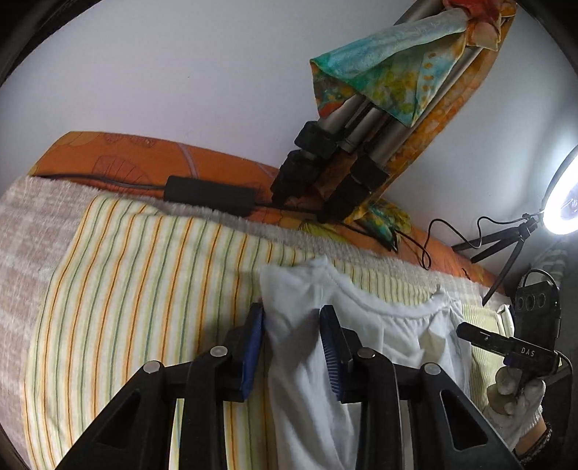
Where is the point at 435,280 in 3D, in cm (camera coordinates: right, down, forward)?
(19.3, 5.7, 24.6)

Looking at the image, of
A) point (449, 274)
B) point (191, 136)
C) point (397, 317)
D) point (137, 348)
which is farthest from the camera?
point (449, 274)

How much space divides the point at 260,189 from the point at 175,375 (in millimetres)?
164

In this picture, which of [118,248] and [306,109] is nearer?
[118,248]

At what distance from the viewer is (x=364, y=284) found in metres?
0.177

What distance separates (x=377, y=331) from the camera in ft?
0.491

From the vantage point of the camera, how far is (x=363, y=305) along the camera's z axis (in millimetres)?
159

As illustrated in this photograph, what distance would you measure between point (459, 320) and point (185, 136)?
0.350 meters

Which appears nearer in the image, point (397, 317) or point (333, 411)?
point (333, 411)

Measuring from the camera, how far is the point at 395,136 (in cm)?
14.0

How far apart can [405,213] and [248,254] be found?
0.240 m

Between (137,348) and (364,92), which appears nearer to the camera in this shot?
(137,348)

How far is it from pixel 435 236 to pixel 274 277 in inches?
13.03

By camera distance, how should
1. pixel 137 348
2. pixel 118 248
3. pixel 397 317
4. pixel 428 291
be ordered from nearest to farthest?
pixel 137 348
pixel 118 248
pixel 397 317
pixel 428 291

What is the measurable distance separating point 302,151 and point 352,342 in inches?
5.17

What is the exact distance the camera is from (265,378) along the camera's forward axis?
101mm

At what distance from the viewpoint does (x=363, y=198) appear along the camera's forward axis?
0.599ft

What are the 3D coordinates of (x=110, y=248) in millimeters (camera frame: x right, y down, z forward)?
(-104, 6, 100)

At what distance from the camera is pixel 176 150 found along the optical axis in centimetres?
18.3

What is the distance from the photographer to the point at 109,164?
13.9 cm

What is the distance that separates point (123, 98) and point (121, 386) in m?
0.228

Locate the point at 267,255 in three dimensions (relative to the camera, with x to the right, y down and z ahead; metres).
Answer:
(-0.014, 0.013, 0.146)

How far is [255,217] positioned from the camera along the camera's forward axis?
17.2cm
